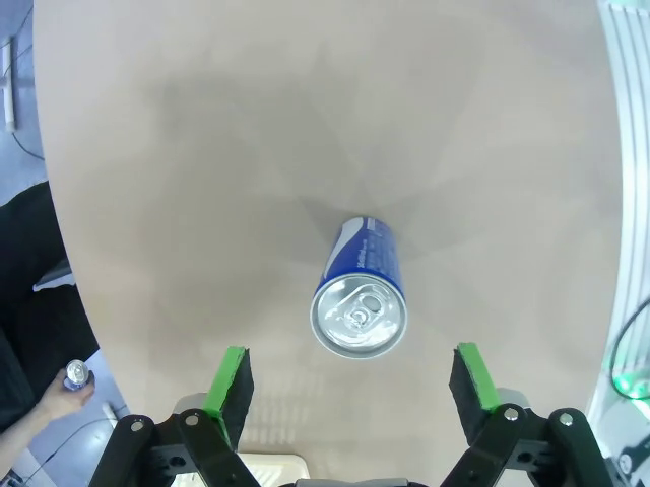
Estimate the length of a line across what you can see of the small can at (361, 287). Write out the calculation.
Real size: about 4.3 cm
Edge pixels: (318, 287), (401, 287)
Size in pixels = 401 - 318 = 83 px
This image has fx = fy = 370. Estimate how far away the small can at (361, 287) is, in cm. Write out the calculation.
Distance from the camera = focal length * real size / size in pixels = 370 * 4.3 / 83 = 19.2 cm
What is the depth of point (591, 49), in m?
0.231
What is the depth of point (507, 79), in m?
0.255
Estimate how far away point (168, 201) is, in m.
0.324
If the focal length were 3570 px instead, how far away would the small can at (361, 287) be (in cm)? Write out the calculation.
Distance from the camera = focal length * real size / size in pixels = 3570 * 4.3 / 83 = 185.0 cm
